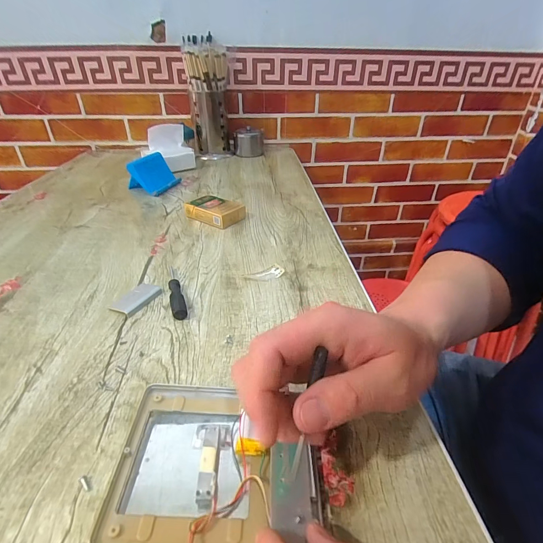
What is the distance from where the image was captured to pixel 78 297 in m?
0.37

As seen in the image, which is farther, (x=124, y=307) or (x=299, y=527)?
(x=124, y=307)

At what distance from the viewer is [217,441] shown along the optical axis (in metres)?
0.22

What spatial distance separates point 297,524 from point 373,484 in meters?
0.06

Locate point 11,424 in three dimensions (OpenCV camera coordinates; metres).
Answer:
(-0.192, 0.113, 0.245)

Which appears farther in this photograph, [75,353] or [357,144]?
[357,144]

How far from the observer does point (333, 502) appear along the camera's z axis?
0.20 m

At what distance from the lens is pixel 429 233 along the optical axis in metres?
1.09

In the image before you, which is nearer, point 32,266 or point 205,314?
point 205,314

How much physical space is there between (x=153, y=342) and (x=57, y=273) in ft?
0.64

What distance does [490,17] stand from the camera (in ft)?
3.65

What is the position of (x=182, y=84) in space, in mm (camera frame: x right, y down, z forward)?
(-232, -492, 868)

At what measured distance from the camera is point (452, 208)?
101.8cm

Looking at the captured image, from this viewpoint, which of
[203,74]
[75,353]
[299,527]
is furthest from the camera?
[203,74]

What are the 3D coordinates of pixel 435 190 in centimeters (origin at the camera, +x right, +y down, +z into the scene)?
(57.3, -28.3, 115.9)

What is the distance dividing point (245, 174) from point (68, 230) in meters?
0.39

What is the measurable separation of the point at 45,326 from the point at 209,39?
0.76 metres

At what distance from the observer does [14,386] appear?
0.892ft

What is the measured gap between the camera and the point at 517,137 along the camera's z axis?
105.1 centimetres

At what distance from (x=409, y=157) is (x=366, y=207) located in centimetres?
20.5

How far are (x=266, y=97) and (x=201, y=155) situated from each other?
250mm

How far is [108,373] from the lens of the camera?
0.932 ft

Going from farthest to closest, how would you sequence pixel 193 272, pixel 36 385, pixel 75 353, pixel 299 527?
pixel 193 272 → pixel 75 353 → pixel 36 385 → pixel 299 527
